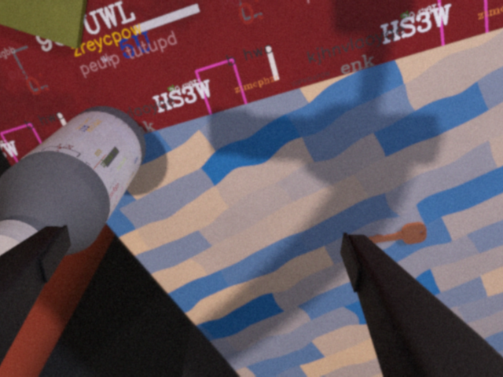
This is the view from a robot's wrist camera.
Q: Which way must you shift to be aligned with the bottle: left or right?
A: Left
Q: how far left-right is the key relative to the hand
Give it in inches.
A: Right by 6.0 inches
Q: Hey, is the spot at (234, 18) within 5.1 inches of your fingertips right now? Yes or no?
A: No
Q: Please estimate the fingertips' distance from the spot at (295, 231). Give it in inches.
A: 9.4 inches
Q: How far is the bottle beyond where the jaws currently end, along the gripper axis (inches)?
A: 3.4 inches
